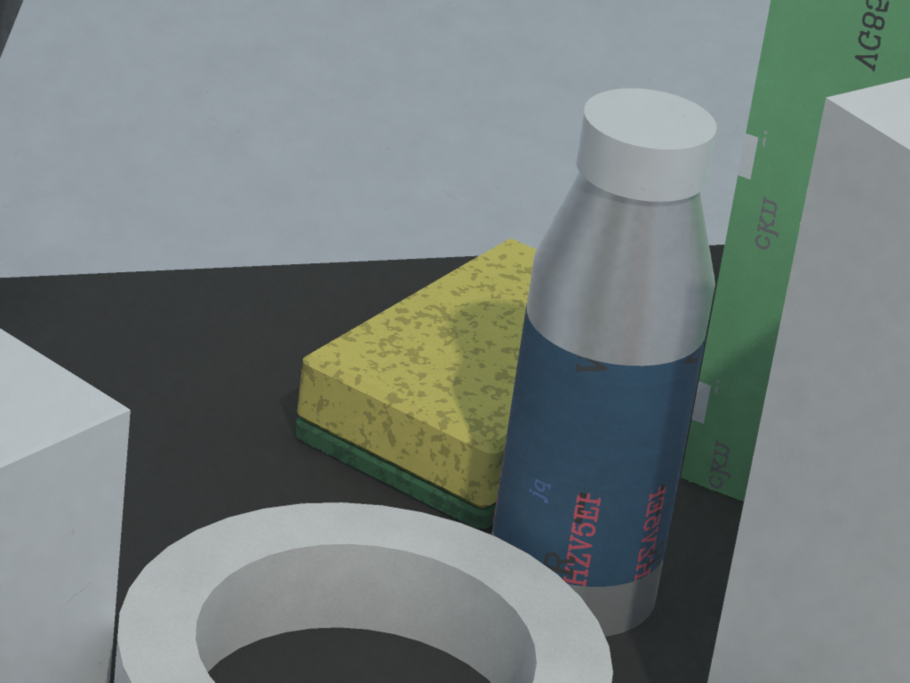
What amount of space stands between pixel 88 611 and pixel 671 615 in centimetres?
15.4

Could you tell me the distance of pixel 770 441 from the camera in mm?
623

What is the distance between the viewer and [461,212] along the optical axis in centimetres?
232.9

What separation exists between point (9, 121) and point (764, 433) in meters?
1.81

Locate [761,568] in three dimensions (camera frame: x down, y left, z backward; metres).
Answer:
(0.048, -0.065, -0.635)

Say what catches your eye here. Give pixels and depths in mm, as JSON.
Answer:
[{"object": "bottle", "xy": [612, 355], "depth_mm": 672}]

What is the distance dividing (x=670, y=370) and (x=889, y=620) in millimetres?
96

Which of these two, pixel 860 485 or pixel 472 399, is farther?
pixel 472 399

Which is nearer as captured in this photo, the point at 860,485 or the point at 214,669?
the point at 860,485

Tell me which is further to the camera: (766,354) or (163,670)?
(766,354)

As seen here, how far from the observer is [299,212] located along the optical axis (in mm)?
2296

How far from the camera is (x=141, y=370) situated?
79.2cm

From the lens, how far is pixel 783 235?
28.83 inches

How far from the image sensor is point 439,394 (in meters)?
0.75

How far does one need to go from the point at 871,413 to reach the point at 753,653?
0.07 meters

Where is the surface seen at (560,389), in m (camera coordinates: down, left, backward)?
(0.011, -0.024, -0.681)

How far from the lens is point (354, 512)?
70.3 cm

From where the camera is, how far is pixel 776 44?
712 mm
